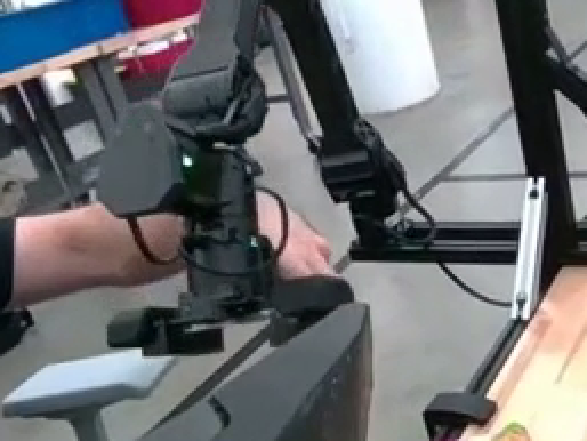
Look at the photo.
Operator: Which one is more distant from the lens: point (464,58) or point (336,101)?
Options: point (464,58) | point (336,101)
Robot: point (464,58)
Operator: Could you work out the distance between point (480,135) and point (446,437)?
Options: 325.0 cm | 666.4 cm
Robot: 325.0 cm
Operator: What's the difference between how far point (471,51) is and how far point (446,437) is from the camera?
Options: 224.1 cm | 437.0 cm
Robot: 437.0 cm
